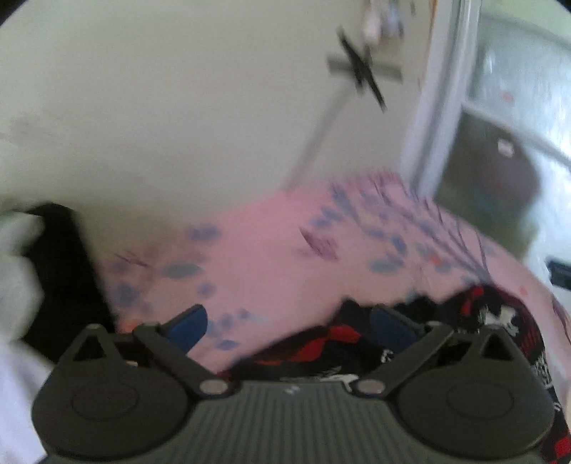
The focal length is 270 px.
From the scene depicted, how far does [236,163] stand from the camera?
15.14 inches

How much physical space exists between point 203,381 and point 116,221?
1.067ft

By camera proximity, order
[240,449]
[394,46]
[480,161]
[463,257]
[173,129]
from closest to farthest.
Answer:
1. [240,449]
2. [173,129]
3. [463,257]
4. [394,46]
5. [480,161]

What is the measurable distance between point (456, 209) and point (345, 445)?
71.2cm

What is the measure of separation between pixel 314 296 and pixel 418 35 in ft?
2.167

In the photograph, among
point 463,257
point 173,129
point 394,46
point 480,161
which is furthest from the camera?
point 480,161

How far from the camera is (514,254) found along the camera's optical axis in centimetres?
50.1

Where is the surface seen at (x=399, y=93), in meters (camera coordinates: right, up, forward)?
(0.256, 0.362, 0.534)

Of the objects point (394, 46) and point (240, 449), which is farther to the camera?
point (394, 46)

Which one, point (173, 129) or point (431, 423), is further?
point (173, 129)

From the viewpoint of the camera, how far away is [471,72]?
16.92 inches

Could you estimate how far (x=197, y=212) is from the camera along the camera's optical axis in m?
0.382

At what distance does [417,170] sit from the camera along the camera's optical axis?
0.647 metres

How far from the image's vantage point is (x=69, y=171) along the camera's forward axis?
22.2 cm

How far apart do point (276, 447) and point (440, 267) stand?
0.369 metres

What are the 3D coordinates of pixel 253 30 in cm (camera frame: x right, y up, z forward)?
(-5.4, 28.9, 27.5)

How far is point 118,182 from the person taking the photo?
0.277m

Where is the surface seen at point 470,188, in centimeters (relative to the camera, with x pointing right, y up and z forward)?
(44.6, 13.8, 55.3)

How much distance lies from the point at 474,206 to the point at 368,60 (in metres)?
0.431

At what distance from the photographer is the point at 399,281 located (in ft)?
1.031

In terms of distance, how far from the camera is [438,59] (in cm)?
46.6

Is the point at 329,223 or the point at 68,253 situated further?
the point at 329,223

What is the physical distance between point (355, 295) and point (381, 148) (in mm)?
453
